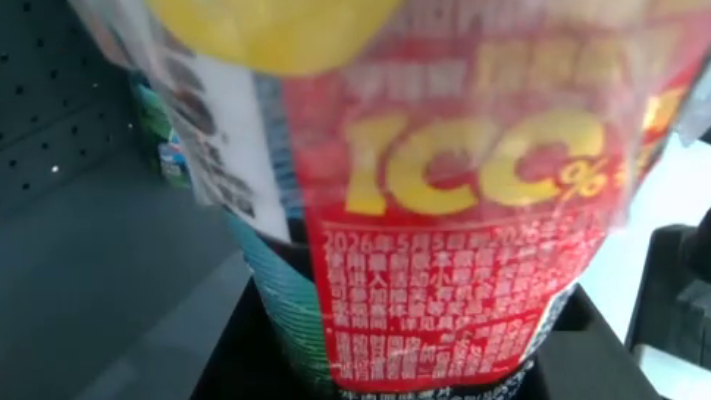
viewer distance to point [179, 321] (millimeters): 291
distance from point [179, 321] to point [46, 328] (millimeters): 73
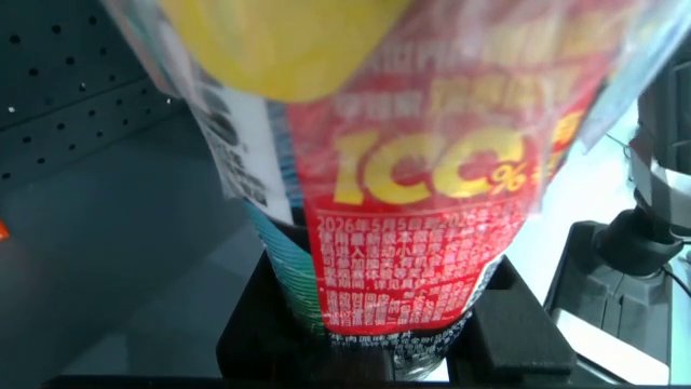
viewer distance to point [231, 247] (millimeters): 275
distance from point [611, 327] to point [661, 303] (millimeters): 90
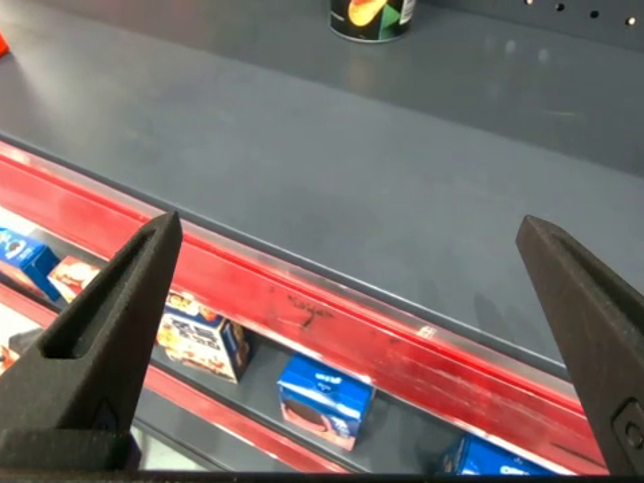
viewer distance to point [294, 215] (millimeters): 239
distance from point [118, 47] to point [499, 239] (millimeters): 296
